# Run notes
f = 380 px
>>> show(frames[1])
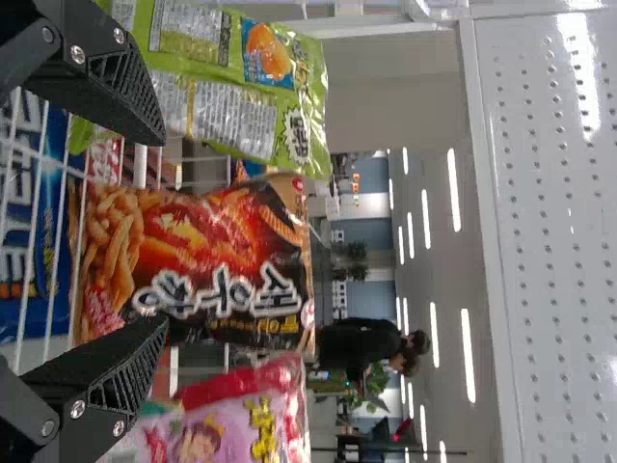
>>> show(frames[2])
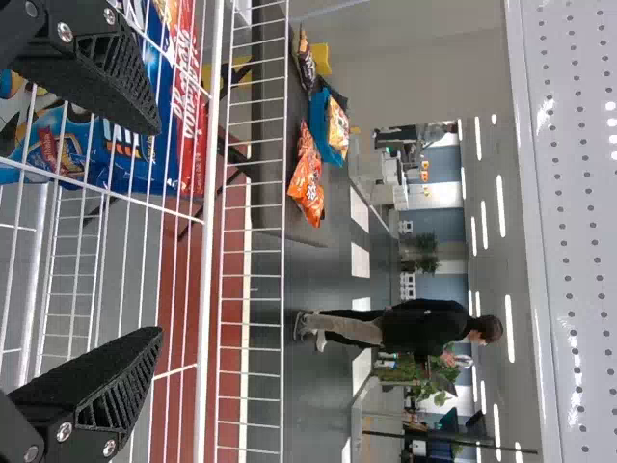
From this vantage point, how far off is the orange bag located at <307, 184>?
about 125.8 centimeters

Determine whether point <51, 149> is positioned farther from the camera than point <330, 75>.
no

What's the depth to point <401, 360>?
about 689.8 centimeters

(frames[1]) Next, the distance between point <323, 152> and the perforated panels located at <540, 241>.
about 21.9 centimeters

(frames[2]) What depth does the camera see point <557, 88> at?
about 36.8 centimeters

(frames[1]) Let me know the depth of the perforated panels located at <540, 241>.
about 34.4 centimeters

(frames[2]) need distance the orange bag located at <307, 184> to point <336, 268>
about 368.3 centimeters

